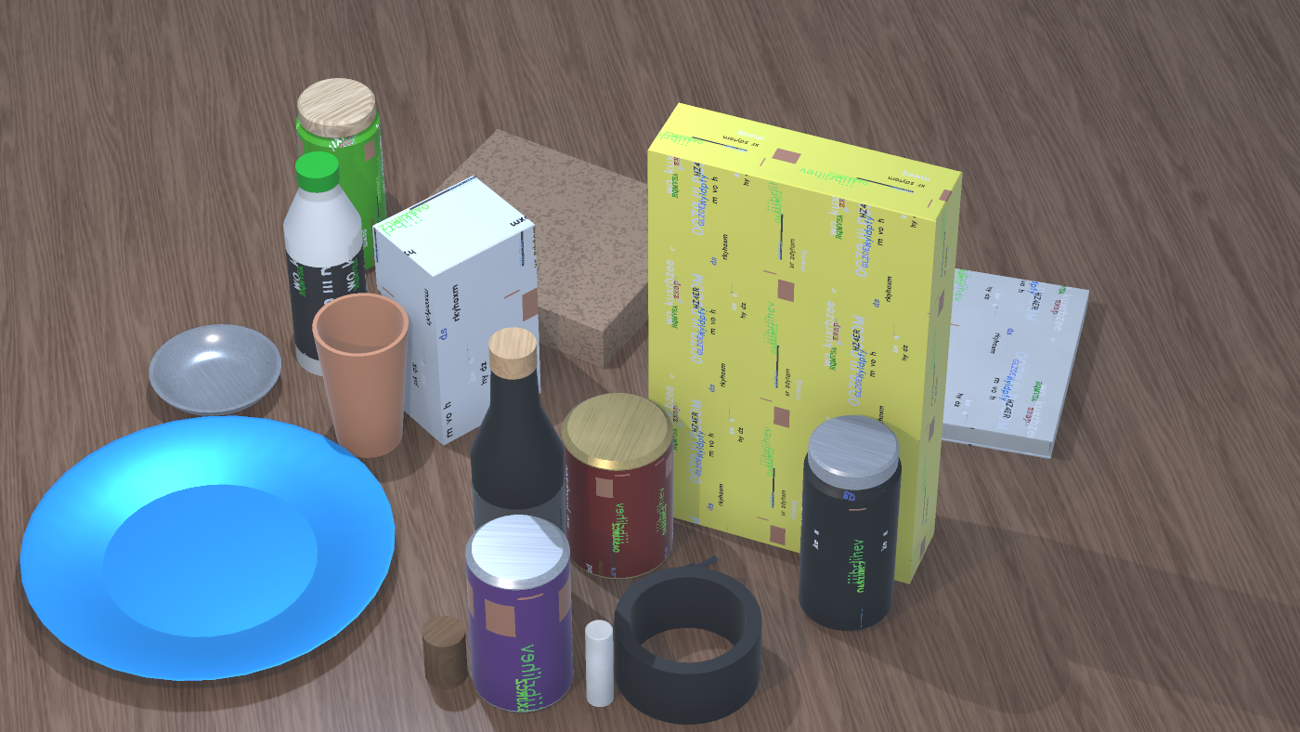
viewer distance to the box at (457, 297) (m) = 2.21
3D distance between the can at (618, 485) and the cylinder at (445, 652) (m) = 0.16
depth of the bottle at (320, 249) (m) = 2.26
